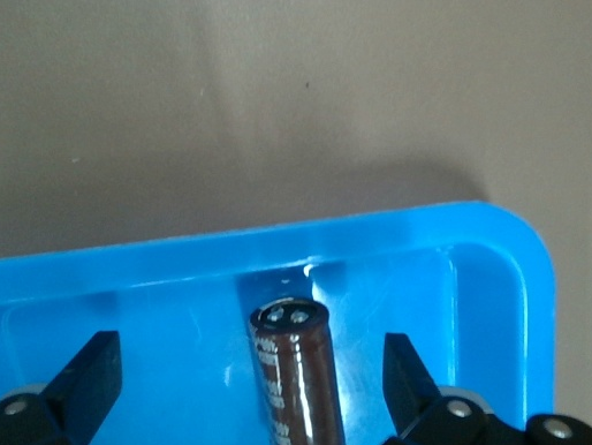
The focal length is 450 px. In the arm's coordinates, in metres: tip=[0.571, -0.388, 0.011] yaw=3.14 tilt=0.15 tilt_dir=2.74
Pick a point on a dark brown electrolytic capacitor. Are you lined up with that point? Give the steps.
Dark brown electrolytic capacitor: at (290, 333)
Going straight down, the gripper lands at: (252, 358)
Error right in the picture ≈ 0.013 m
Error up in the picture ≈ 0.013 m
Picture right, in the arm's axes = (cos(yaw), sin(yaw)) = (cos(3.14), sin(3.14)) = (-1.000, 0.002)
Picture up, in the arm's axes = (-sin(yaw), cos(yaw)) = (-0.002, -1.000)
Move = error right × picture right + error up × picture up = 0.013 × (-1.000, 0.002) + 0.013 × (-0.002, -1.000) = (-0.013, -0.013) m
New position = tip + move = (0.571, -0.388) + (-0.013, -0.013) = (0.558, -0.401) m
Distance to move = √((-0.013)² + (-0.013)²) = 0.018 m
Lined up (within 0.02 m)? 0.018 < 0.02, so yes
